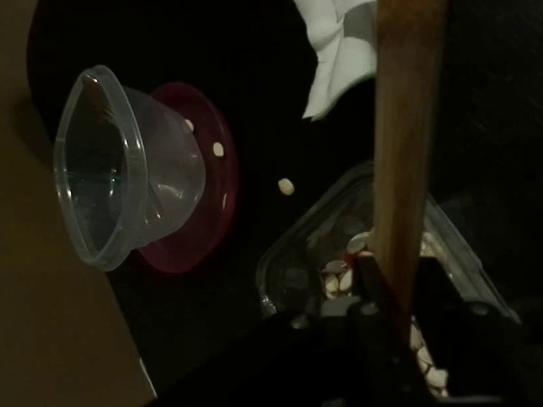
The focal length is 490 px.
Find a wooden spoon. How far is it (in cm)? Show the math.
Position in the image: (403, 153)
Edges: (374, 157), (430, 159)
Size in the image = √((430 - 374)² + (159 - 157)²) = 56 px
True size ≈ 1.5 cm
Distance = focal length × true size / size in the image = 490 × 1.5 / 56 = 13.1 cm
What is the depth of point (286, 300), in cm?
33.1
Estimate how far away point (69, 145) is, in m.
0.493
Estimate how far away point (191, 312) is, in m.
0.503
